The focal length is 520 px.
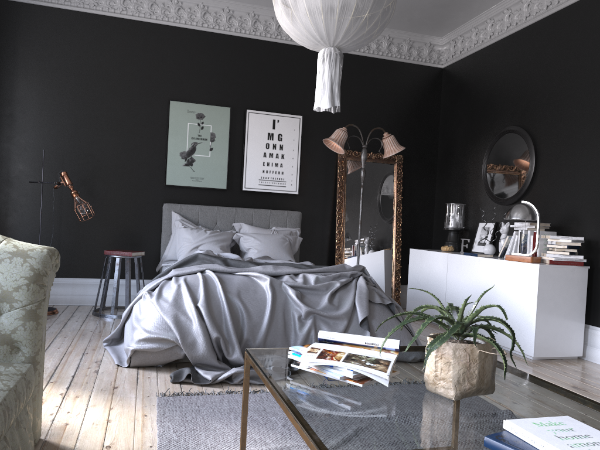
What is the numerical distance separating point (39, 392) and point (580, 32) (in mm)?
5594

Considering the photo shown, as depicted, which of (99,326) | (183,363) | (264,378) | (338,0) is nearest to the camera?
(264,378)

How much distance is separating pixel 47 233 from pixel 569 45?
6139 millimetres

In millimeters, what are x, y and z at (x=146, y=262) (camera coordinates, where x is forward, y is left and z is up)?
(6521, 1930, -344)

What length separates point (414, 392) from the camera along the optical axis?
1796mm

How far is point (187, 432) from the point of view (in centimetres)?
272

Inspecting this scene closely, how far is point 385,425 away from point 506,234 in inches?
183

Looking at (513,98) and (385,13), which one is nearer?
(385,13)

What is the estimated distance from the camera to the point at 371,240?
23.8ft

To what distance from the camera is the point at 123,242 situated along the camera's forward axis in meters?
6.43

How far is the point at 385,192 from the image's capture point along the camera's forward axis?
7341 millimetres

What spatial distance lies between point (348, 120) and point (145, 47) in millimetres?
2802

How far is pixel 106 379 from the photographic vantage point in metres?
3.53

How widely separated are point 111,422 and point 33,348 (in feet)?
2.16

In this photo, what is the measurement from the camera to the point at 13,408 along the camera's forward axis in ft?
6.61

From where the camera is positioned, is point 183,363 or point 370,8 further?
point 183,363

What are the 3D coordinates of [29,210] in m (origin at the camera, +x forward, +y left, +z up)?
(6.12, 3.19, 0.29)

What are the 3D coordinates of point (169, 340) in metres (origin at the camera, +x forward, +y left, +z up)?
(3.75, 0.94, -0.76)

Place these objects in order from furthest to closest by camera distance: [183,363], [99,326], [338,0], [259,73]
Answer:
1. [259,73]
2. [99,326]
3. [183,363]
4. [338,0]

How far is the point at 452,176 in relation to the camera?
7.24m

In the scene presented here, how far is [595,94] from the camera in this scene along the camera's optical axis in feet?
16.3

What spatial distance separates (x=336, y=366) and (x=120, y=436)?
143 centimetres

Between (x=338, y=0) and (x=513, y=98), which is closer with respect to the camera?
(x=338, y=0)
